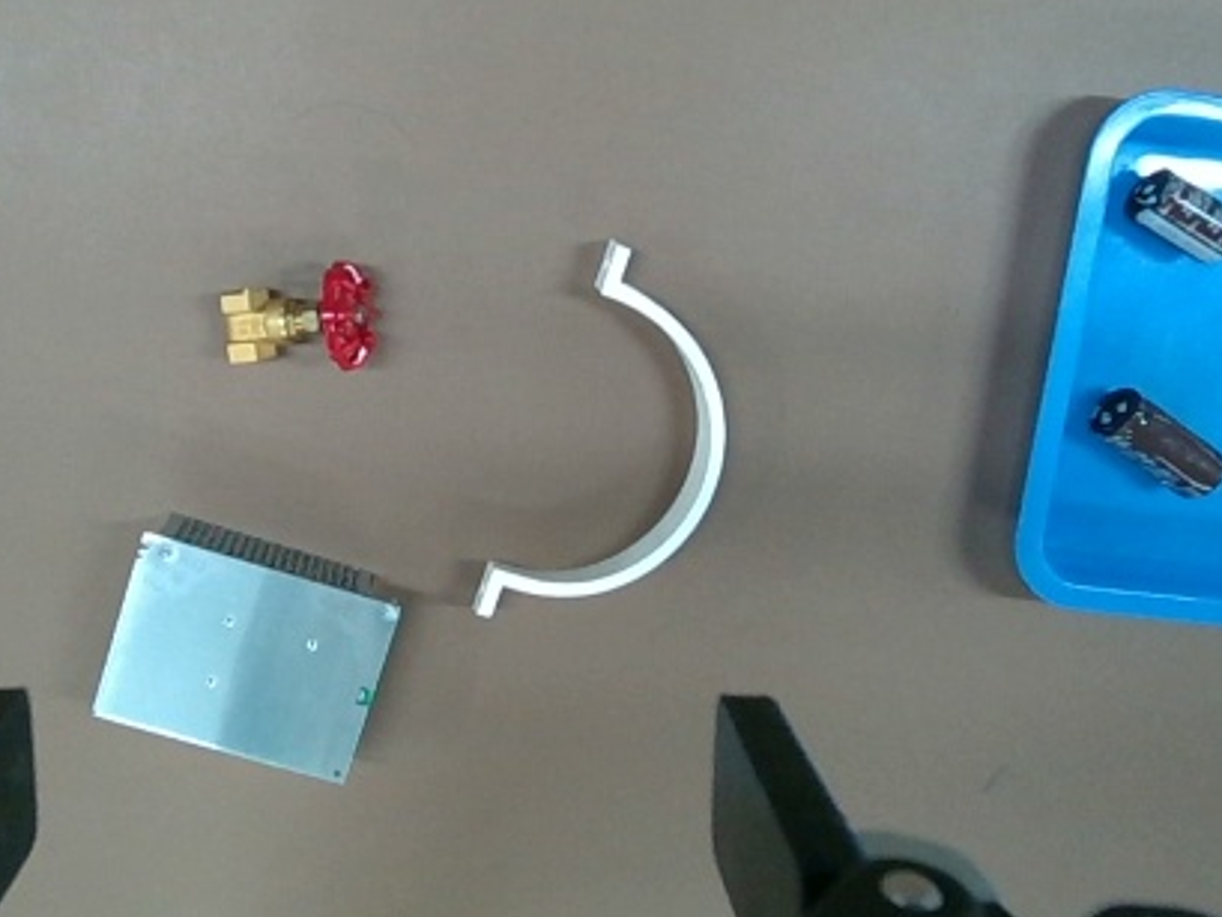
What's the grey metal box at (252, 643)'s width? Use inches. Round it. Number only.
5
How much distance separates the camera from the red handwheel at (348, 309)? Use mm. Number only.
539
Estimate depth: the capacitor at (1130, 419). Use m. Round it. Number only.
0.58
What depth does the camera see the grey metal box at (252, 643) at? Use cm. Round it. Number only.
56
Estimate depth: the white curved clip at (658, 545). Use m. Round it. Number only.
0.58
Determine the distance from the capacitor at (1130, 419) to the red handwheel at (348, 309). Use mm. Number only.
395
